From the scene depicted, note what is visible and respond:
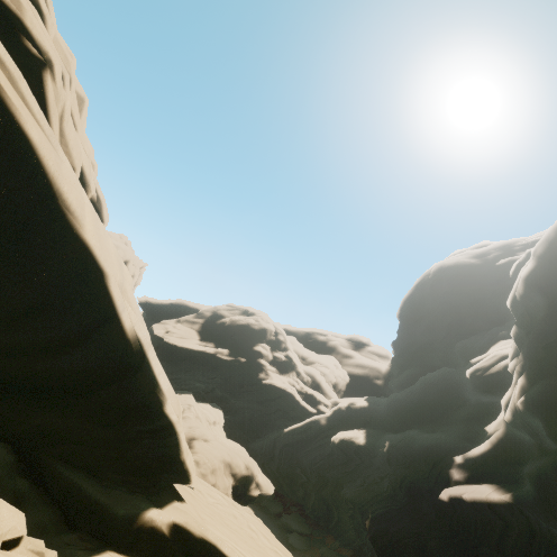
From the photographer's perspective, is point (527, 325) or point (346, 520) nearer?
point (527, 325)

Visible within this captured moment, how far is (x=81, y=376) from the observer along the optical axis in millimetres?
6775

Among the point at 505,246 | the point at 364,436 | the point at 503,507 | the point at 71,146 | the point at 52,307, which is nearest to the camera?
the point at 52,307

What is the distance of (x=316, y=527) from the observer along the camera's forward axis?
138 ft

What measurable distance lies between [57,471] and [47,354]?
3299 millimetres

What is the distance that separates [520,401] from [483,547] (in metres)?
11.3

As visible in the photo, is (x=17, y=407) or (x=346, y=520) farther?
(x=346, y=520)

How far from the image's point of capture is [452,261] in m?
75.7

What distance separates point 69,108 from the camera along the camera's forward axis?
974 cm

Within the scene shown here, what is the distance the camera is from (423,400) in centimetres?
4617

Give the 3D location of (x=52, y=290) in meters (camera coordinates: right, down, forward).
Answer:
(-4.01, 0.23, 6.08)

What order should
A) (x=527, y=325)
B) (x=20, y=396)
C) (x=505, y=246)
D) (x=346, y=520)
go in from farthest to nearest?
(x=505, y=246) > (x=346, y=520) > (x=527, y=325) > (x=20, y=396)

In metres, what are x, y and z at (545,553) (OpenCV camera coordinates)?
(14.35, 14.94, 19.16)

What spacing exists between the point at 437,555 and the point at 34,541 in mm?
28944

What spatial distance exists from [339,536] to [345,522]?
65.5 inches

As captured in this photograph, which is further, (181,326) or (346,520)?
(181,326)

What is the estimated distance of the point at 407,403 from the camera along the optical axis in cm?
4667

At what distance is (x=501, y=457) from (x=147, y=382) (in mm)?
29054

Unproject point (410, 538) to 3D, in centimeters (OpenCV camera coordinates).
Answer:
(993, 1981, 2626)

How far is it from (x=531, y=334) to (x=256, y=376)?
3842 cm

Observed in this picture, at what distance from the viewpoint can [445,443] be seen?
3347 centimetres

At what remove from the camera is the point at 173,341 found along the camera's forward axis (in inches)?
1897

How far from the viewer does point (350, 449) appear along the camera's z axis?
4341 centimetres
